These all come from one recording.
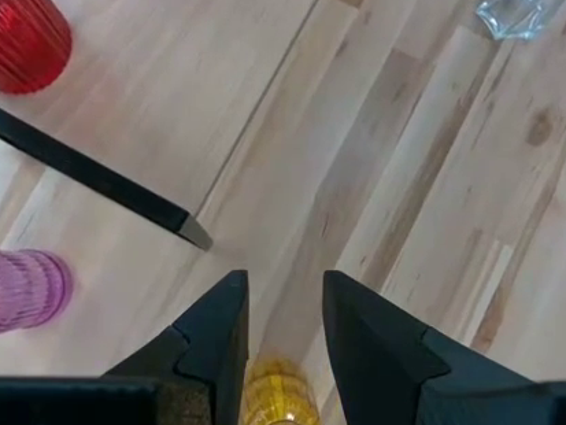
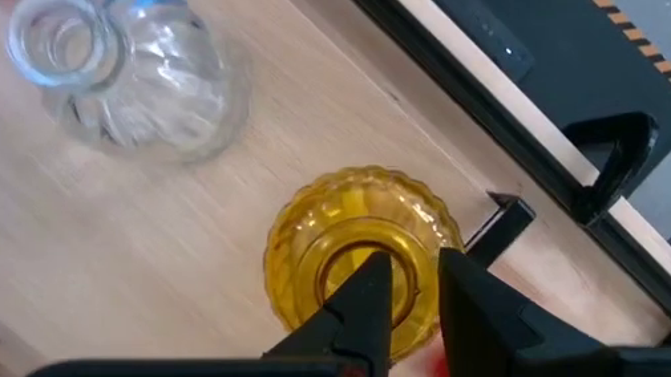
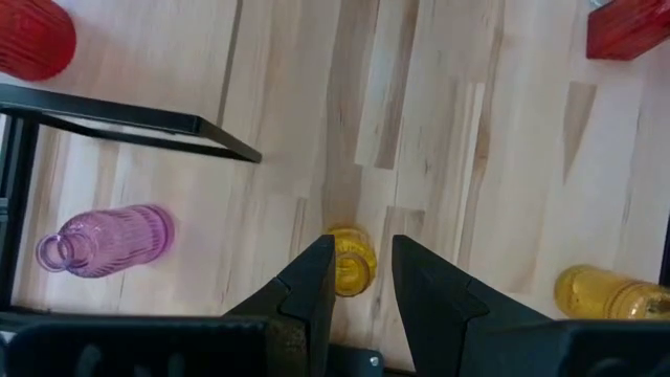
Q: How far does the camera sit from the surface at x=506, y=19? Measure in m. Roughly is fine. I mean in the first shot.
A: Approximately 0.43 m
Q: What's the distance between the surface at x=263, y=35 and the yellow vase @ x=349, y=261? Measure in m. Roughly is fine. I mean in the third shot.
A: Approximately 0.27 m
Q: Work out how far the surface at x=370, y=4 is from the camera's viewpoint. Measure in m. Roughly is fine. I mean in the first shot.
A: Approximately 0.42 m
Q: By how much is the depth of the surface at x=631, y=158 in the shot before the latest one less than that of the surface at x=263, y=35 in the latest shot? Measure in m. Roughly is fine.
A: 0.08 m
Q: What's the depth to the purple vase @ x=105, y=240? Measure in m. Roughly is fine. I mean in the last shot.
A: Approximately 0.29 m
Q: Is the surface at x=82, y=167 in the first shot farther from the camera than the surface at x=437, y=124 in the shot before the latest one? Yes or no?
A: No
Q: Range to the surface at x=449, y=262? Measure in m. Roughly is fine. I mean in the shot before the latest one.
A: Approximately 0.09 m
